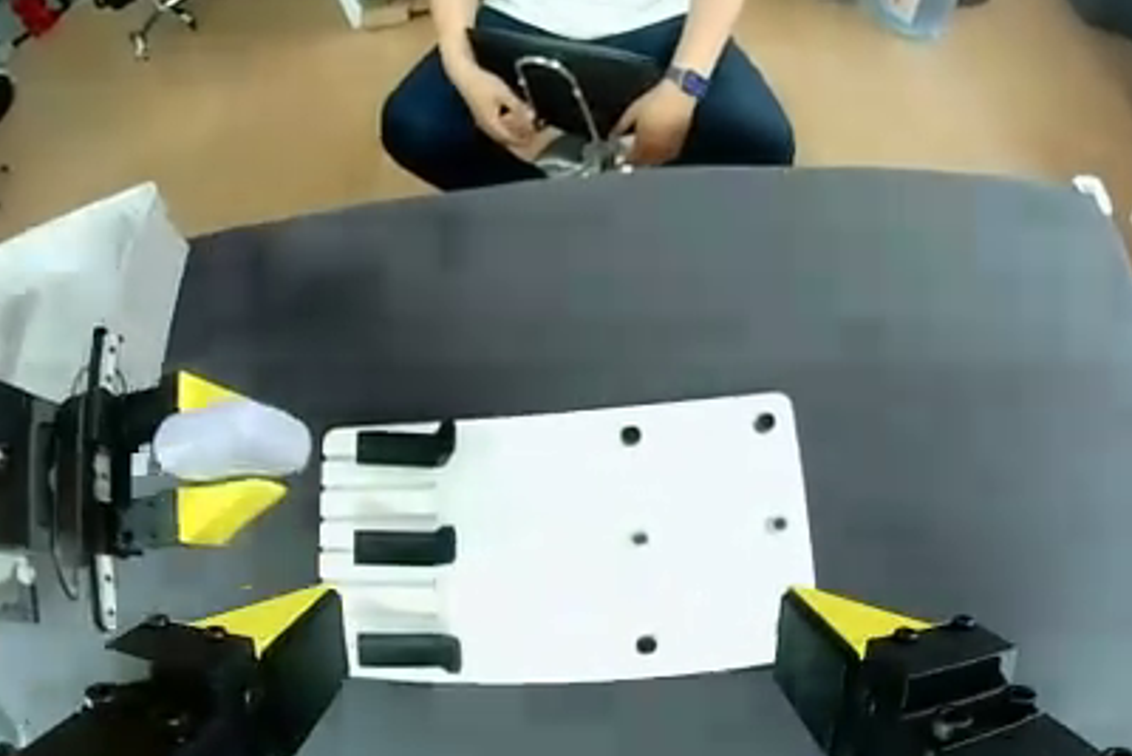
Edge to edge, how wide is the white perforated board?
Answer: 0.160m
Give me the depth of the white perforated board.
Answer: 0.335m
